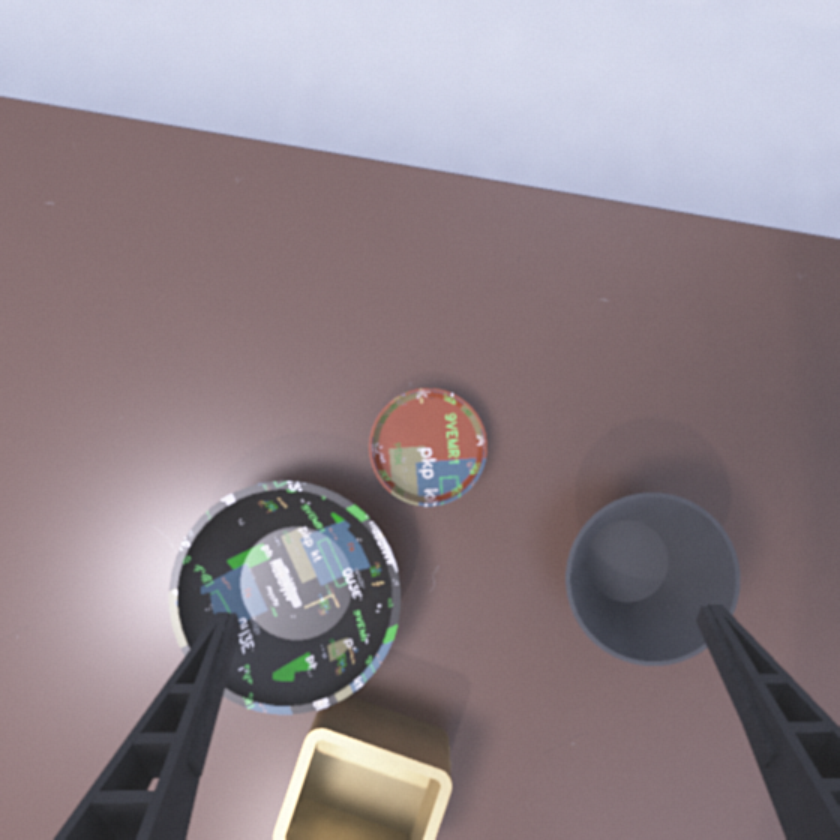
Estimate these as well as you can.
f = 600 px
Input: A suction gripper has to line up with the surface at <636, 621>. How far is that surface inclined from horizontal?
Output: 65 degrees
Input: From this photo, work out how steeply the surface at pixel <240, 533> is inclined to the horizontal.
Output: 45 degrees
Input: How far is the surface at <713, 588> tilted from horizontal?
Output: 66 degrees
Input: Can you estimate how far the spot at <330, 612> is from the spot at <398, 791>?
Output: 11 centimeters
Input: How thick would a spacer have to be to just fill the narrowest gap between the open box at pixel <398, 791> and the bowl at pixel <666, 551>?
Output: 10 centimeters
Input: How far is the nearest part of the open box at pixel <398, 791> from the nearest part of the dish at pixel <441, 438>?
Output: 12 centimeters
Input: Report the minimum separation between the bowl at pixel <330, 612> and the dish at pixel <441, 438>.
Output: 2 centimeters
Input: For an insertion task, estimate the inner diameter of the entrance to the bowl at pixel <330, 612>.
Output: 12 centimeters
